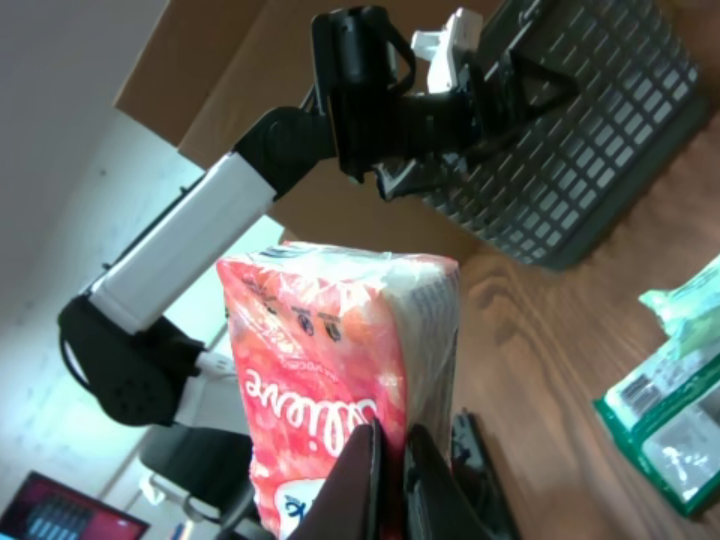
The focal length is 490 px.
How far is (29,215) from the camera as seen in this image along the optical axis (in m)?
2.86

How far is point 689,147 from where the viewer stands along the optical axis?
608 mm

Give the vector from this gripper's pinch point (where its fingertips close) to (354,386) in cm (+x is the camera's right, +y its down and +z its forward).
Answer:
(-0.7, -1.1, 0.3)

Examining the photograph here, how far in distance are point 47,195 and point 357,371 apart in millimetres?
3278

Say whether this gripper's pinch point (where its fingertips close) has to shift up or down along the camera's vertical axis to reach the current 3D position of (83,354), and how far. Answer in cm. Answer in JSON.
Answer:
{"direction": "down", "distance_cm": 3.6}

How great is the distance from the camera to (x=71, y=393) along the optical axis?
10.432ft

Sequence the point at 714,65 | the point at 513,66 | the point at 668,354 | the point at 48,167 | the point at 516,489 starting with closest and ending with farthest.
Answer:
the point at 513,66, the point at 668,354, the point at 516,489, the point at 714,65, the point at 48,167

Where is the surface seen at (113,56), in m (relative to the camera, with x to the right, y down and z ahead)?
(-1.283, -1.118, 2.610)

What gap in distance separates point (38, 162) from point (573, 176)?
9.856 feet

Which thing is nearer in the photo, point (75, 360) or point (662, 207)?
point (75, 360)

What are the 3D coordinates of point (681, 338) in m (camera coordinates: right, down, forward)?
(0.281, 0.060, 0.404)

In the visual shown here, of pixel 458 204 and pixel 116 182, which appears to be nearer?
pixel 458 204

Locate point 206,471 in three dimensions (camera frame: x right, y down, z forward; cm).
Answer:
(-78.6, 103.9, 255.3)

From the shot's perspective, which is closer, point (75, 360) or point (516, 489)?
point (75, 360)

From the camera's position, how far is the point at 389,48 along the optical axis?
1.376 ft

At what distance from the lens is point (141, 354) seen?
42.2 centimetres

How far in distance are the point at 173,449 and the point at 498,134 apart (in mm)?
2716

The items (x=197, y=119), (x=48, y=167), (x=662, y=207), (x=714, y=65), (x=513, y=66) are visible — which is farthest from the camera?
(x=48, y=167)

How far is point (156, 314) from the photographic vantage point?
0.43 m

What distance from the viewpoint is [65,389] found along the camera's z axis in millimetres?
3170

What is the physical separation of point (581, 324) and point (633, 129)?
0.27 meters

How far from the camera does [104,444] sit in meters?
3.29

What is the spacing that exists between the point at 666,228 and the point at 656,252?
0.118 feet

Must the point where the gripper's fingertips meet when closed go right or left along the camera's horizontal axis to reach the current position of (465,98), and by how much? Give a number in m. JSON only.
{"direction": "right", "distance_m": 0.087}

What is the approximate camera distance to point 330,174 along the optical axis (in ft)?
3.17

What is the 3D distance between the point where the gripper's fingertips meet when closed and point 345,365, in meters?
0.02

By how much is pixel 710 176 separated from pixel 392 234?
58.4 cm
